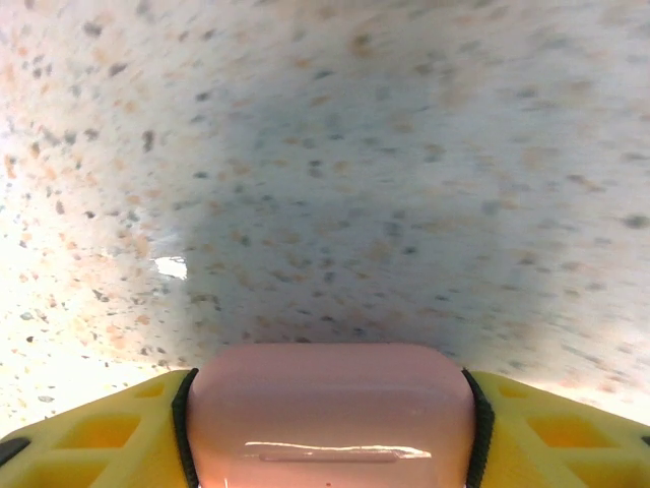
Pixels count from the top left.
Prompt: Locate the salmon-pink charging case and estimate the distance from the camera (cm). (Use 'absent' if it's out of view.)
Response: [330, 411], 7.0cm

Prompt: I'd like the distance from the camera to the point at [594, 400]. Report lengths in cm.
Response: roughly 10.0cm

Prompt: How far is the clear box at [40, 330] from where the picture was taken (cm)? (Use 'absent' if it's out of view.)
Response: absent

